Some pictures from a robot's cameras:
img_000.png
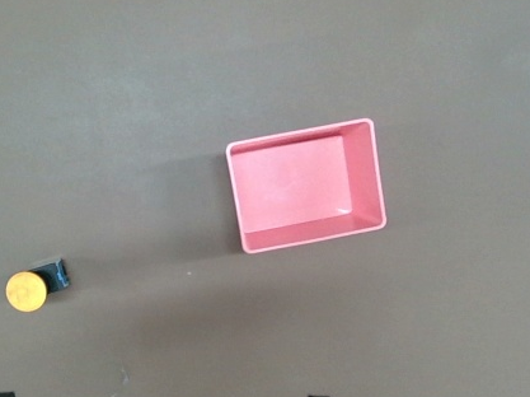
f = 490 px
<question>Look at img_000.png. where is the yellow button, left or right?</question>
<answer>left</answer>
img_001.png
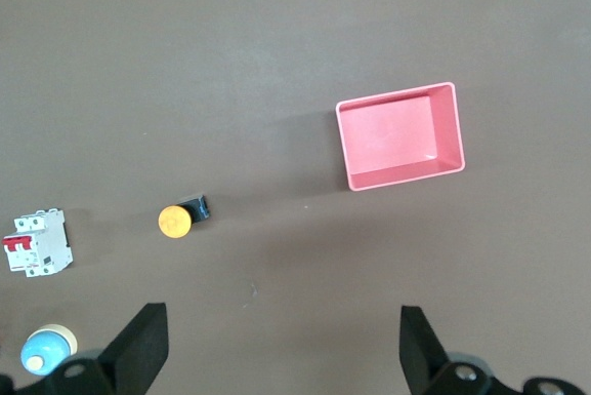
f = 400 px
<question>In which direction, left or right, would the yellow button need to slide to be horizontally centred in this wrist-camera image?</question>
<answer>right</answer>
